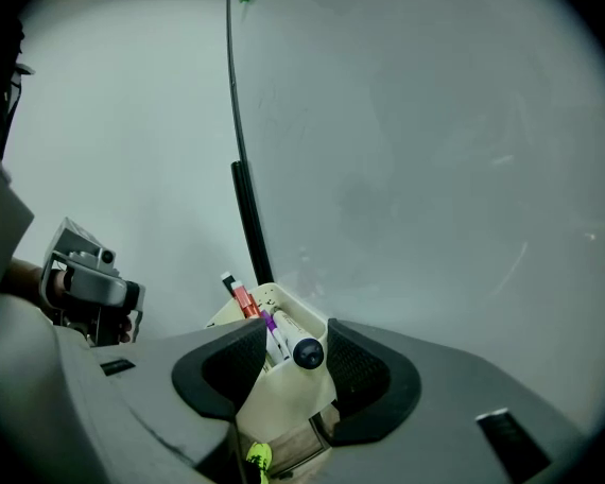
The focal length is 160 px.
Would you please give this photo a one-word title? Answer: Markers
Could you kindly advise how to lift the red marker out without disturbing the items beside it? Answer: Grip its upper end and lift gently
Need depth of pixel (294, 133) from the camera. (in millimetres) Answer: 94
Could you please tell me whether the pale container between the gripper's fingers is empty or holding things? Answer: Holding several items
